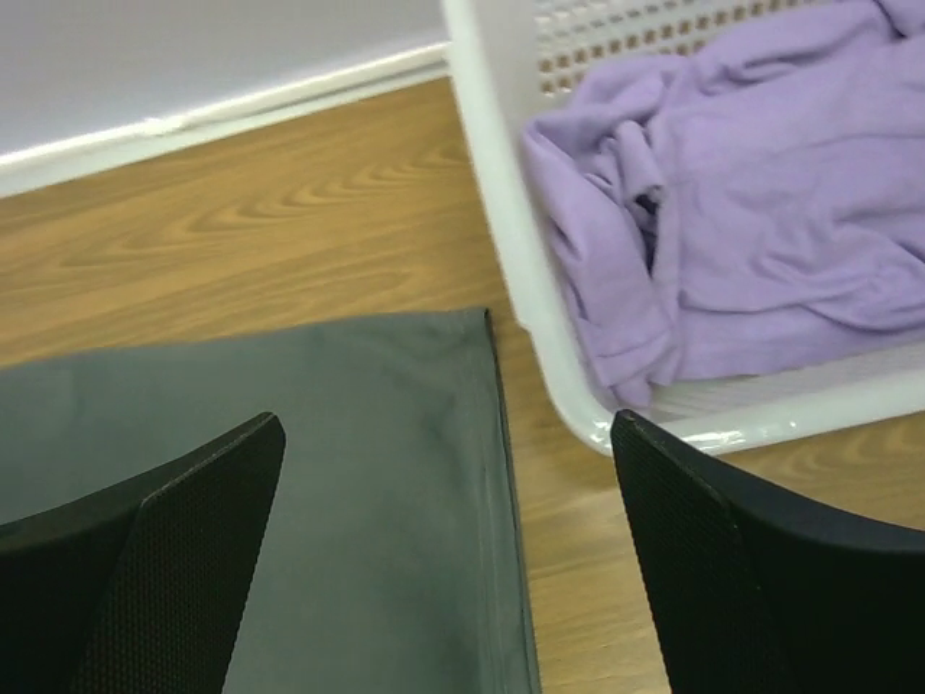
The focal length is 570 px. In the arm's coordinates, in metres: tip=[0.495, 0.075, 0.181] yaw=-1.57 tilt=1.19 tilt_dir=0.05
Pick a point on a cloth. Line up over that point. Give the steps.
Cloth: pixel (772, 145)
Spot straight below the gripper: (492, 482)
Gap right in the picture: about 0.156 m
Gap up in the picture: about 0.166 m
Picture right, in the arm's axes = (cos(yaw), sin(yaw)) = (cos(-1.57), sin(-1.57)) = (0.001, -1.000)
Picture up, in the arm's axes = (-sin(yaw), cos(yaw)) = (1.000, 0.001)
Move = gap right * picture right + gap up * picture up = 0.156 * (0.001, -1.000) + 0.166 * (1.000, 0.001) = (0.166, -0.156) m
New position = tip + move = (0.495, 0.075) + (0.166, -0.156) = (0.661, -0.081) m
Length of the move = sqrt(0.166^2 + (-0.156)^2) = 0.228 m
Already lined up (within 0.02 m)? 0.228 >= 0.02, so no
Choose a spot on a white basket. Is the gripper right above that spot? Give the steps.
White basket: pixel (518, 51)
Spot straight below the gripper: (492, 482)
Gap right in the picture: about 0.025 m
Gap up in the picture: about 0.221 m
Picture right, in the arm's axes = (cos(yaw), sin(yaw)) = (cos(-1.57), sin(-1.57)) = (0.001, -1.000)
Picture up, in the arm's axes = (-sin(yaw), cos(yaw)) = (1.000, 0.001)
Move = gap right * picture right + gap up * picture up = 0.025 * (0.001, -1.000) + 0.221 * (1.000, 0.001) = (0.221, -0.025) m
New position = tip + move = (0.495, 0.075) + (0.221, -0.025) = (0.716, 0.050) m
Length of the move = sqrt(0.221^2 + (-0.025)^2) = 0.222 m
Lined up (within 0.02 m)? 0.222 >= 0.02, so no
